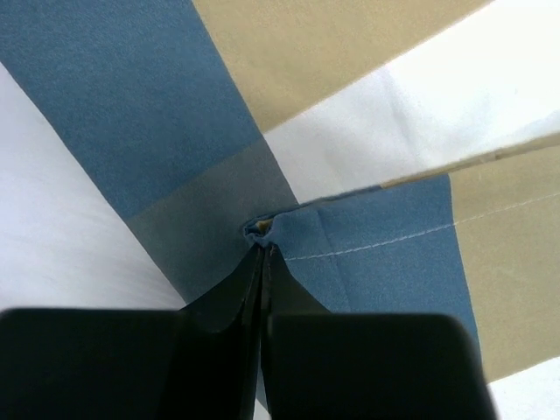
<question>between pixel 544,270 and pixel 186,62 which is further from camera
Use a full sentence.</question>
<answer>Between pixel 544,270 and pixel 186,62, the more distant from the lens is pixel 544,270.</answer>
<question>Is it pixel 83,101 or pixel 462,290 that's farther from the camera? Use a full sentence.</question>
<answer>Checking pixel 83,101 against pixel 462,290, the farther from the camera turns out to be pixel 462,290.</answer>
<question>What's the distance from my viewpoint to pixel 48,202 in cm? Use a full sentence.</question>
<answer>Pixel 48,202 sits 13.7 centimetres from the camera.</answer>
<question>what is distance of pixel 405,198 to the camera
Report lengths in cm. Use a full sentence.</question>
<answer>The estimated depth of pixel 405,198 from the camera is 15.0 centimetres.</answer>
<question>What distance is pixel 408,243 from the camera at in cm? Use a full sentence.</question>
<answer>Relative to the camera, pixel 408,243 sits at a depth of 15.7 centimetres.</answer>
